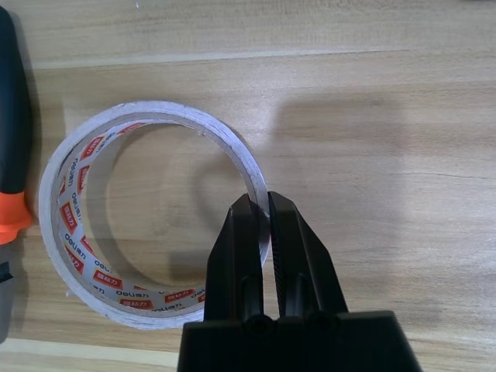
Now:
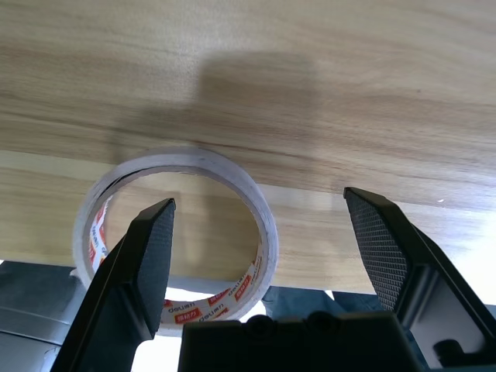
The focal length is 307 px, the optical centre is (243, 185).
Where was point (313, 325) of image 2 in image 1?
on the gripper
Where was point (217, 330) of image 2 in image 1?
on the gripper
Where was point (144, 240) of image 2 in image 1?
on the gripper
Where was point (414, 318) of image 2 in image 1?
on the gripper
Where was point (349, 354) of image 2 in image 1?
on the gripper
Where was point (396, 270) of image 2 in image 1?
on the gripper
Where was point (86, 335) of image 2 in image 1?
on the gripper
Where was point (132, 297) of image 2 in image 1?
on the gripper
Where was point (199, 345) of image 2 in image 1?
on the gripper
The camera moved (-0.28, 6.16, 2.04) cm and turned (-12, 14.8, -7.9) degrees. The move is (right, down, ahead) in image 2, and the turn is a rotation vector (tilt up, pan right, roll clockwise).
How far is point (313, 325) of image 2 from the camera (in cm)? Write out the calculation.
Same point in image 1: it moves with the camera, so can't triangulate
Estimated depth ≈ 6.4 cm
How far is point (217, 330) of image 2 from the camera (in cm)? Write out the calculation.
Same point in image 1: it moves with the camera, so can't triangulate
Estimated depth ≈ 6.4 cm
